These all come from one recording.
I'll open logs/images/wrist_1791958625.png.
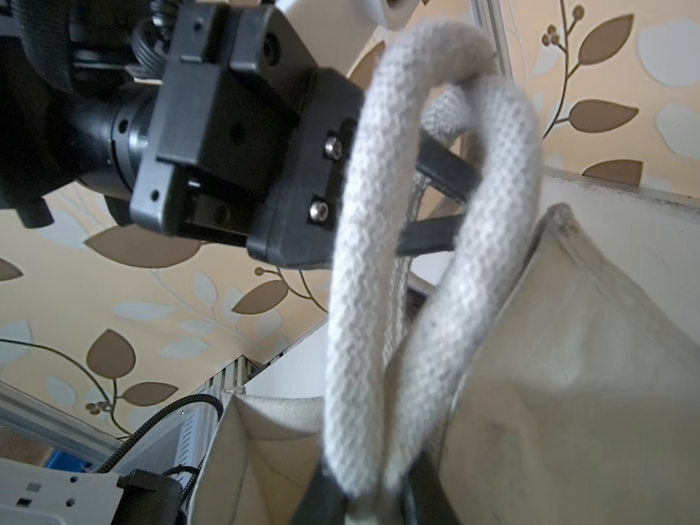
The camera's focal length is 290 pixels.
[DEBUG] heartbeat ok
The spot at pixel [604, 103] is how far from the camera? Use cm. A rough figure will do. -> 42 centimeters
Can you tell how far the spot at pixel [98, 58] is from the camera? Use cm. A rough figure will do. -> 13 centimeters
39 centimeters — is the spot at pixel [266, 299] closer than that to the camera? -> no
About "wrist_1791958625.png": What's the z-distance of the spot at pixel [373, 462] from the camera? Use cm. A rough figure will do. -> 6 centimeters
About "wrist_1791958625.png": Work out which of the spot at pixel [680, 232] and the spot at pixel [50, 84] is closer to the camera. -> the spot at pixel [50, 84]
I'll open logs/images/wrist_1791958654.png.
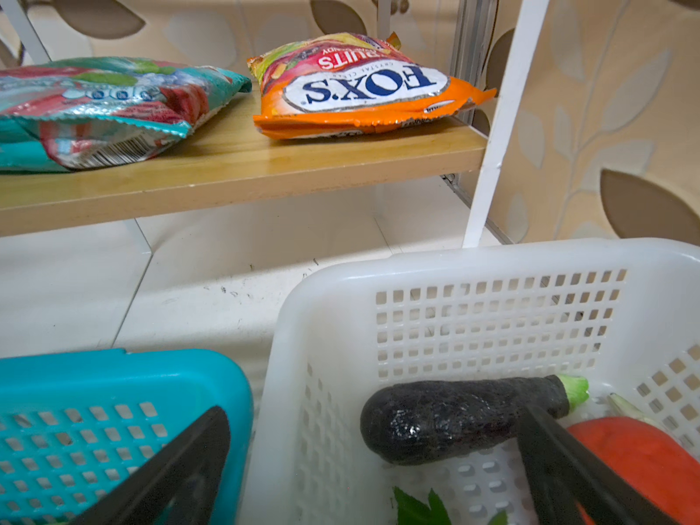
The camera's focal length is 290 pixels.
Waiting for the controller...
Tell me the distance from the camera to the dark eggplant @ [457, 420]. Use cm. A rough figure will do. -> 17 centimeters
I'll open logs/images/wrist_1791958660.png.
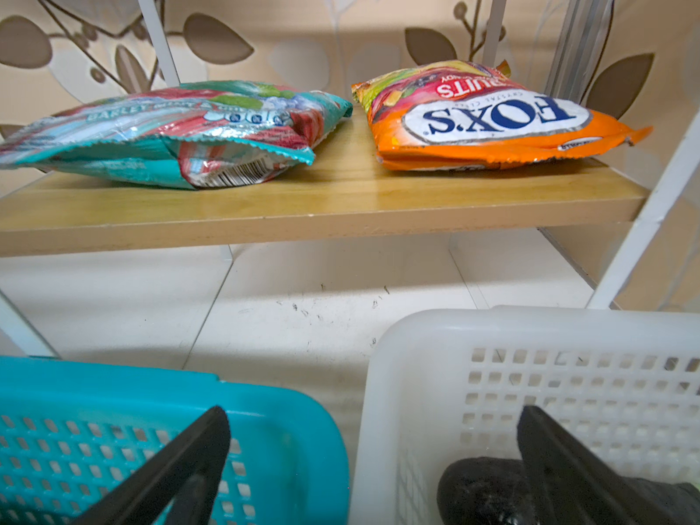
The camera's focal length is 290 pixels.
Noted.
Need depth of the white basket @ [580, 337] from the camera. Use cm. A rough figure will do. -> 14 centimeters
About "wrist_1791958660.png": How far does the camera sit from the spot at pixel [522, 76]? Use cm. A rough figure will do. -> 40 centimeters
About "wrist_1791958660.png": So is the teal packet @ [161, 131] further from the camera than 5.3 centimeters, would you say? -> yes
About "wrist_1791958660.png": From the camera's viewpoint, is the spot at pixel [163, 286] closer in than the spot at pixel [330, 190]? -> no
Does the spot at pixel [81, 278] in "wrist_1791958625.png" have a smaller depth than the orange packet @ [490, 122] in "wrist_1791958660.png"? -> no
